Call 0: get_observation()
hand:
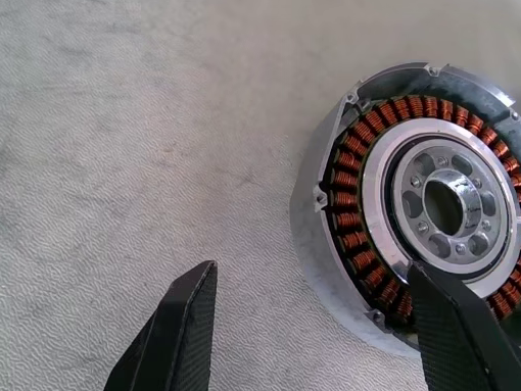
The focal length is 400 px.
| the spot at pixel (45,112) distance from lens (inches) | 4.5 |
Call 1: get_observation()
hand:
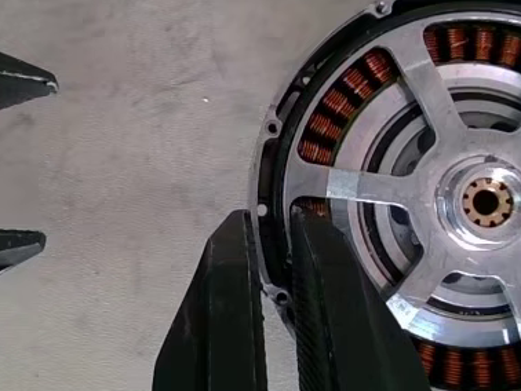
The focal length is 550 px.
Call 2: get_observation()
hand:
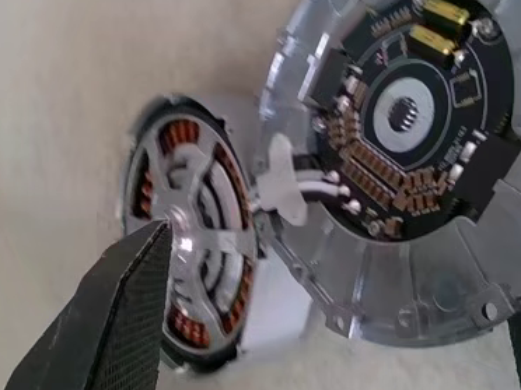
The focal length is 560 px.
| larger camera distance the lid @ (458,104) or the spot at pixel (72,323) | lid @ (458,104) |
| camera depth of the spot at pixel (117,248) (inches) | 3.8 |
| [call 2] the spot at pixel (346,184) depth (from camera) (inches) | 4.6 |
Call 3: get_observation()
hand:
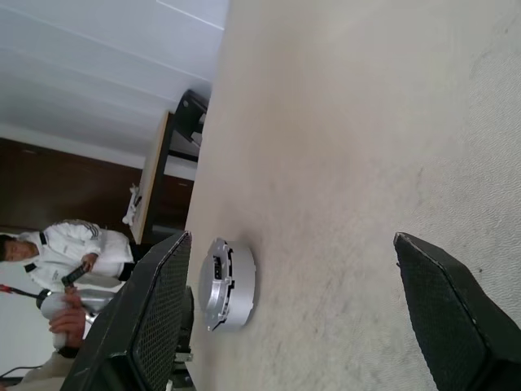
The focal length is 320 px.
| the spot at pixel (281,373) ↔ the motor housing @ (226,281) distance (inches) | 4.0 |
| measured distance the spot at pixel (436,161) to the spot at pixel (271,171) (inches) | 7.7 |
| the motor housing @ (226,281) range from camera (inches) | 12.5 |
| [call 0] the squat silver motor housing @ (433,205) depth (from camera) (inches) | 5.1 |
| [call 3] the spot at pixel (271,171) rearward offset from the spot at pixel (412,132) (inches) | 6.4 |
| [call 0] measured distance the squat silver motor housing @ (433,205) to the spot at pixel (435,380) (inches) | 2.5 |
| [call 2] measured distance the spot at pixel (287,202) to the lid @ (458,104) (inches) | 1.7 |
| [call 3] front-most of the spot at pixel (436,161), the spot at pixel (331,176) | spot at pixel (436,161) |
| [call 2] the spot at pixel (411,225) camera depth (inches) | 4.1 |
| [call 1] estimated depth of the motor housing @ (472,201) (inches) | 3.8 |
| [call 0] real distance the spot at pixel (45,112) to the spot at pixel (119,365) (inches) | 3.1 |
